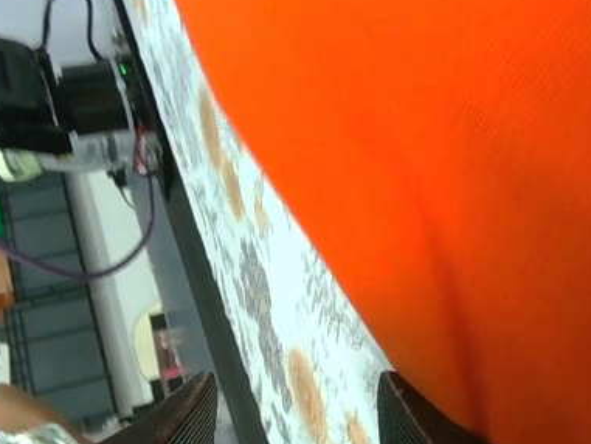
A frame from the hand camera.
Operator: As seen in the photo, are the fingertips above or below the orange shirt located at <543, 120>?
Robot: below
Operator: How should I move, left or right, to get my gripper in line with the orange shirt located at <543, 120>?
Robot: right
